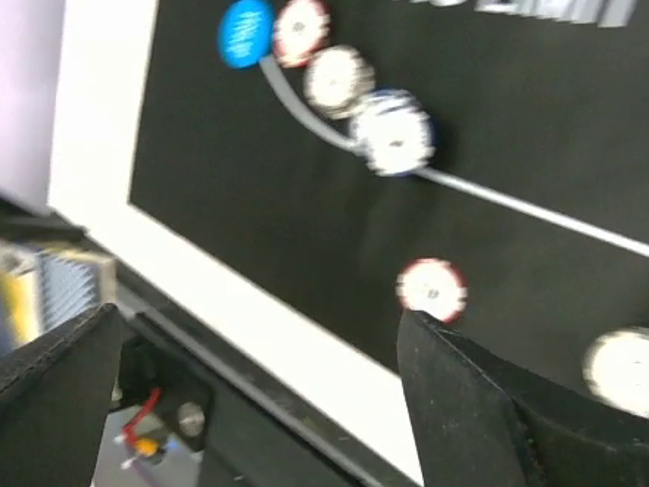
If a marble started at the white chip at (431, 287) and rolled straight toward the left edge of the photo, would it cross the photo's centre line? Format: JSON
Answer: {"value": "yes"}
To correct an aim that landed on the white chip at (431, 287) when the red-edged chip at (300, 30) was the target, which way in the image should it move, left or right? Format: JSON
Answer: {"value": "left"}
